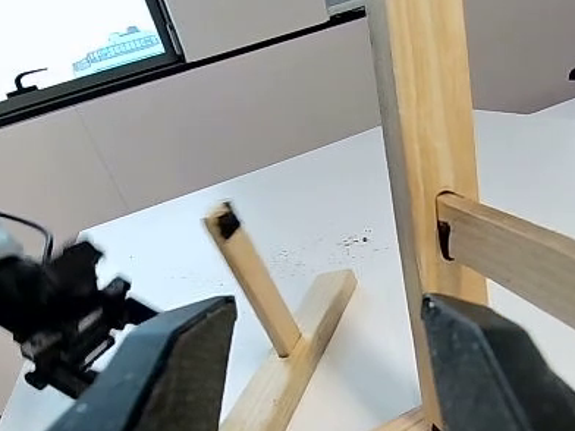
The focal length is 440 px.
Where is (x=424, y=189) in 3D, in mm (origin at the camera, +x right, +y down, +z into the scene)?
(52, -10, 167)

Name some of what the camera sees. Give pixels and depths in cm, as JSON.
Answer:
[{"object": "thinner black-tipped stick", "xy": [253, 288], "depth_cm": 30.1}]

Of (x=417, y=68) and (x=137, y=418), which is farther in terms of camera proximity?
(x=417, y=68)

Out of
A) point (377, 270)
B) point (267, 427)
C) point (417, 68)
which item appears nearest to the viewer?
point (417, 68)

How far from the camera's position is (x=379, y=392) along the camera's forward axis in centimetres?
28.0

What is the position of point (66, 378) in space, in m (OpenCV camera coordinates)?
(-0.134, 0.101, 0.281)

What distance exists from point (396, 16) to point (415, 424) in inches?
7.38

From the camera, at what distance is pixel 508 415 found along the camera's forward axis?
0.056 m

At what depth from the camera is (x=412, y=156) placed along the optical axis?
16.5cm

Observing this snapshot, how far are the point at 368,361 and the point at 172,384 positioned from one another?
0.266 m

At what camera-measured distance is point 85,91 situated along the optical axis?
1.370 m

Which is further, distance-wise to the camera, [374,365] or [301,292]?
[301,292]

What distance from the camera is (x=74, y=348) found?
0.294 meters

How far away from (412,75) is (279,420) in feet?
0.728

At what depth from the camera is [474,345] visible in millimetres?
69

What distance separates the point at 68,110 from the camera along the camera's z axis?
133.6cm

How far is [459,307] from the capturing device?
0.288ft
